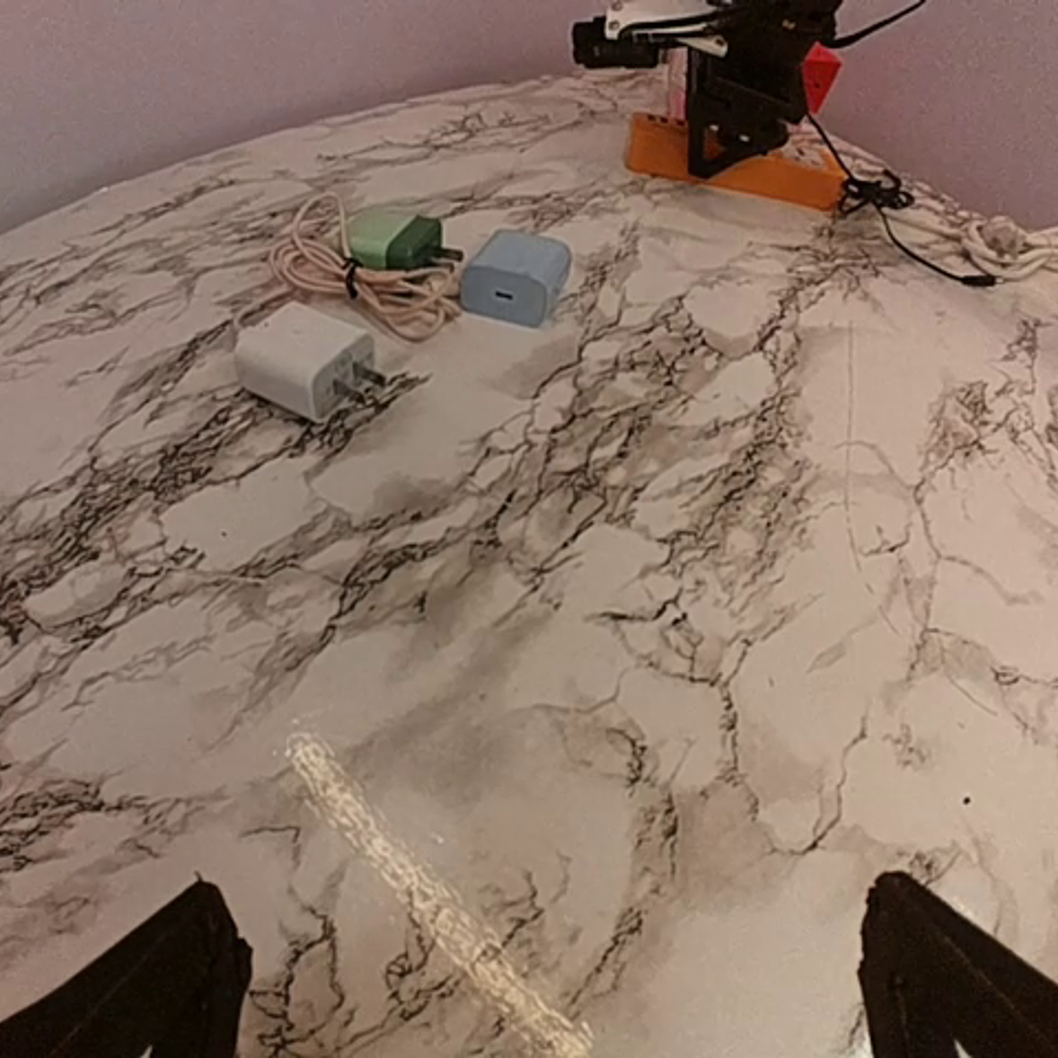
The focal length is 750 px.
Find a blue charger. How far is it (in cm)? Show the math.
Location: (516, 276)
Endpoints: (467, 265), (559, 288)
Apparent size = √((559 - 467)² + (288 - 265)²) = 95 px
Physical size ≈ 4.3 cm
Distance from the camera = focal length · physical size / apparent size = 750 · 4.3 / 95 = 33.9 cm
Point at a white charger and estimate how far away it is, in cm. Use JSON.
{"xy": [300, 358], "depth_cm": 26.9}
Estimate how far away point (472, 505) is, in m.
0.27
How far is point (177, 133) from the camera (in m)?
0.44
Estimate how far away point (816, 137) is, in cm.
59.7
